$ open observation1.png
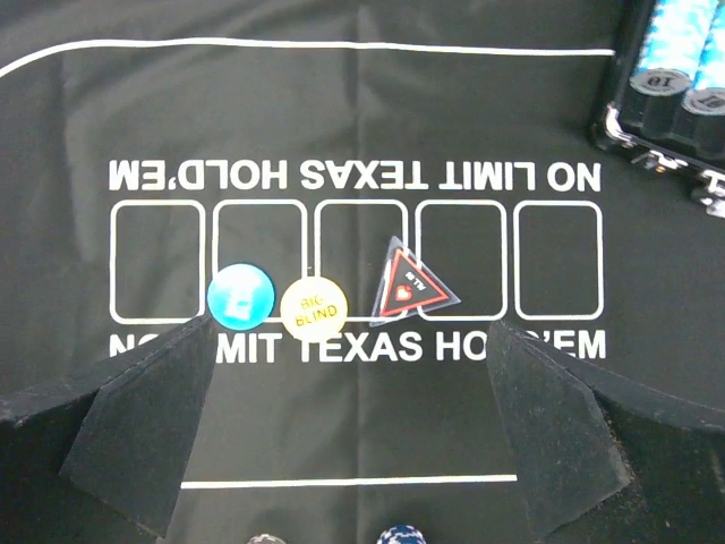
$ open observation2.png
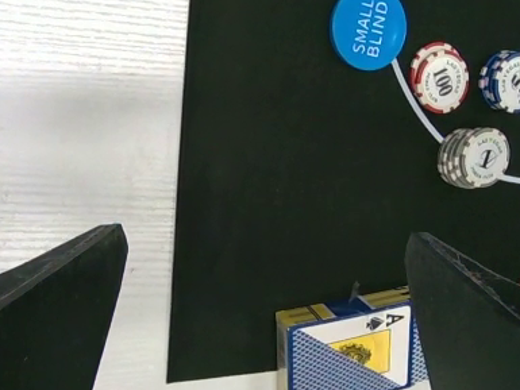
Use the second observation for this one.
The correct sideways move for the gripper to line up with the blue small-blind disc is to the right.
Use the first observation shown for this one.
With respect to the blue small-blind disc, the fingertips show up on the right side of the frame.
